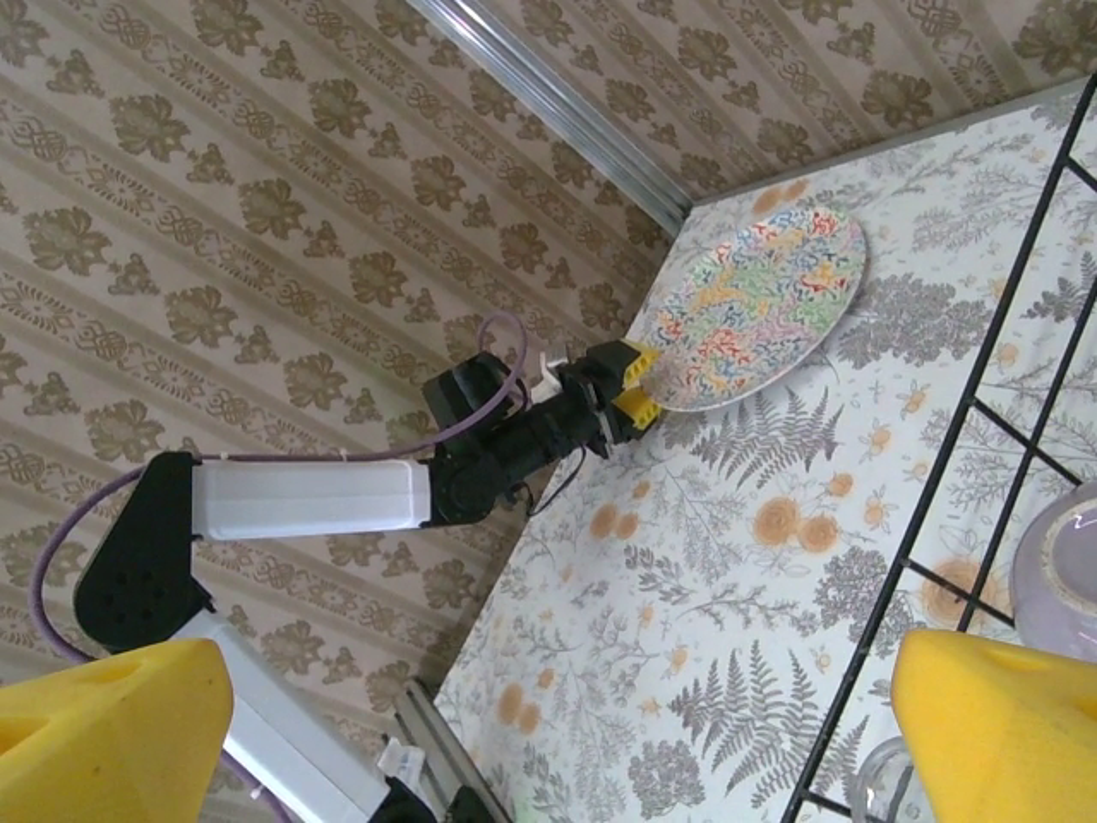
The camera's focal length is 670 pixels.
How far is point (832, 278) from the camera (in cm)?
59.8
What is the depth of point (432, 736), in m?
0.73
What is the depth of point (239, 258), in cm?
72.3
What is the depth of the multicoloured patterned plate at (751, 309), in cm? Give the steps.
True size ≈ 25.2 cm
Opposite edges: (648, 393), (858, 225)
Size in pixels = √((858 − 648)² + (393 − 225)²) = 269 px
Distance from the camera = focal length × true size ÷ size in pixels = 670 × 25.2 ÷ 269 = 62.8 cm
